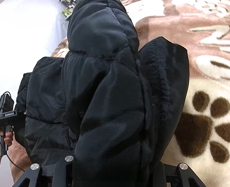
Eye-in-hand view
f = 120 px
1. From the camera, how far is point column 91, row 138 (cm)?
Approx. 5.7 cm
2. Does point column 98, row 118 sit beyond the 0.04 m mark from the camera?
Yes
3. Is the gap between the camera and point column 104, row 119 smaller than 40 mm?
No
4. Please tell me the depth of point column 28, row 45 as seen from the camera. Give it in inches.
Approx. 45.9 in
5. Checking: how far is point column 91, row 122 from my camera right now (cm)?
Approx. 6.1 cm
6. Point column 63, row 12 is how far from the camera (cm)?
Approx. 141.8 cm
